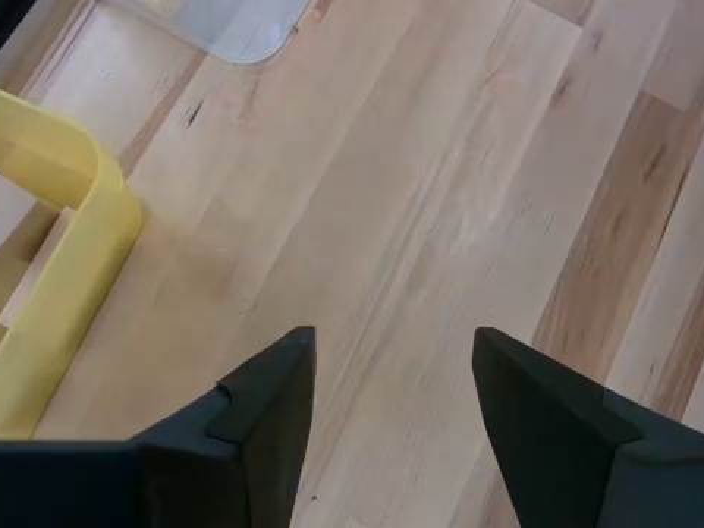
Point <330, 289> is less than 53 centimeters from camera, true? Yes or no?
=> yes
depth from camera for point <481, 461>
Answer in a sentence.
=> The depth of point <481, 461> is 22.9 centimeters.
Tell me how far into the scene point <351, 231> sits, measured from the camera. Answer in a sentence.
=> The estimated depth of point <351, 231> from the camera is 24.6 centimeters.
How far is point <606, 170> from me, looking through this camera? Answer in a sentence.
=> Point <606, 170> has a depth from the camera of 25.9 centimeters.
